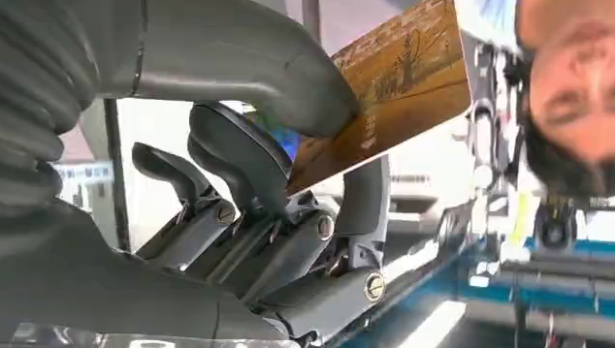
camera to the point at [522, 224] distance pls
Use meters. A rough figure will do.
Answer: 1.46 m
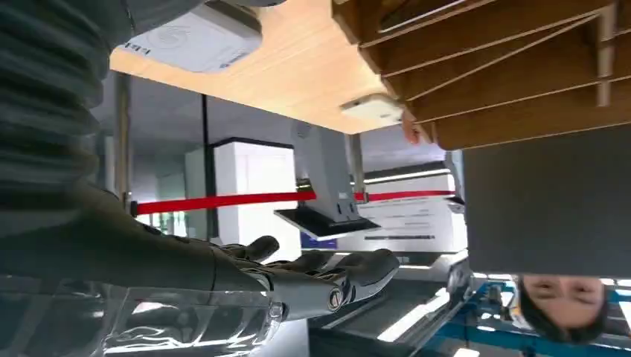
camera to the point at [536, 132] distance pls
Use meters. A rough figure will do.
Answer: 0.20 m
